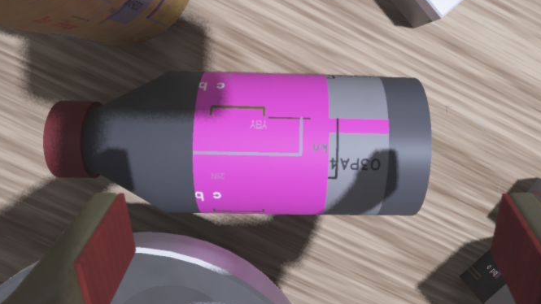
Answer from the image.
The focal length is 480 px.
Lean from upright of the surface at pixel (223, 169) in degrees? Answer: About 80°
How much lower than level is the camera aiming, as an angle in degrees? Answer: About 81°
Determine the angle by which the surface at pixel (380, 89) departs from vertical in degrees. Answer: About 34°
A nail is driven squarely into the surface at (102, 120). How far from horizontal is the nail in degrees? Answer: About 47°
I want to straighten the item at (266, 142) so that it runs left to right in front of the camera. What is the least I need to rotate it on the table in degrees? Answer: About 1°
